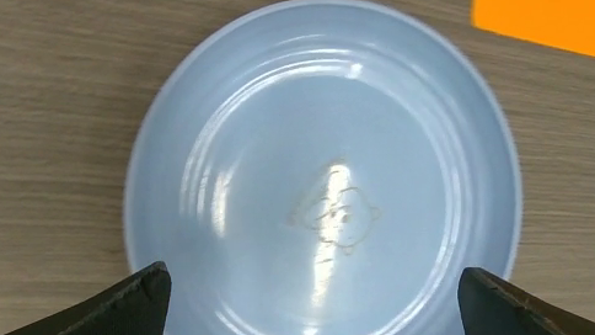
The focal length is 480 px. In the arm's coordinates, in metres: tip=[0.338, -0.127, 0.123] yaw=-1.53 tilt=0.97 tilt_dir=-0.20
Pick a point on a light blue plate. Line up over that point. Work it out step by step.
Light blue plate: at (323, 170)
Going straight down, the gripper lands at: (253, 261)
Gap right in the image: about 0.034 m
Gap up in the image: about 0.047 m
Image right, in the arm's axes = (cos(yaw), sin(yaw)) = (cos(-1.53), sin(-1.53)) = (0.041, -0.999)
Image up, in the arm's axes = (-sin(yaw), cos(yaw)) = (0.999, 0.041)
Move = gap right * image right + gap up * image up = 0.034 * (0.041, -0.999) + 0.047 * (0.999, 0.041) = (0.048, -0.032) m
New position = tip + move = (0.338, -0.127) + (0.048, -0.032) = (0.386, -0.159) m
Distance to move = sqrt(0.048^2 + (-0.032)^2) = 0.058 m
Lined up before the move (within 0.02 m)? 0.058 >= 0.02, so no
